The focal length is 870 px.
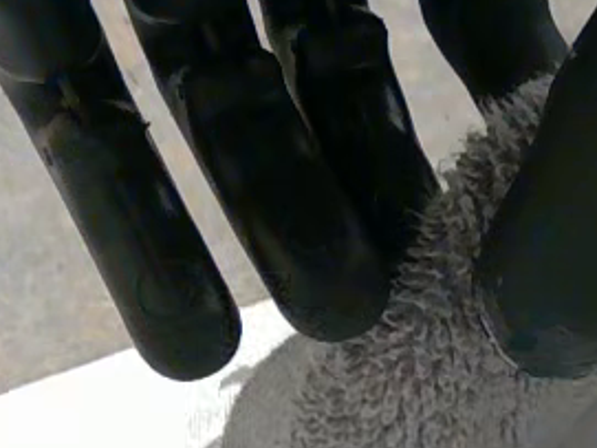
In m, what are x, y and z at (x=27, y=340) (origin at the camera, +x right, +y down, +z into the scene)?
(-0.181, 0.080, 0.611)

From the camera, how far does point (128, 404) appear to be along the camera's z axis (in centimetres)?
50.0

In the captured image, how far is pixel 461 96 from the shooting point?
2.070 ft

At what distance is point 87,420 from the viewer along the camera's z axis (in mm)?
498

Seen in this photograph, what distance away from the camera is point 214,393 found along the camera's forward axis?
0.466 meters

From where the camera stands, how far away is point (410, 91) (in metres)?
0.625

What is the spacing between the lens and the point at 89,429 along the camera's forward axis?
0.480m

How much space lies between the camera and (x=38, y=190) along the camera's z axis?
59.8 centimetres

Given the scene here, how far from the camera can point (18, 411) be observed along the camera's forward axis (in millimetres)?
558

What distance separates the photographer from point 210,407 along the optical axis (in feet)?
1.474
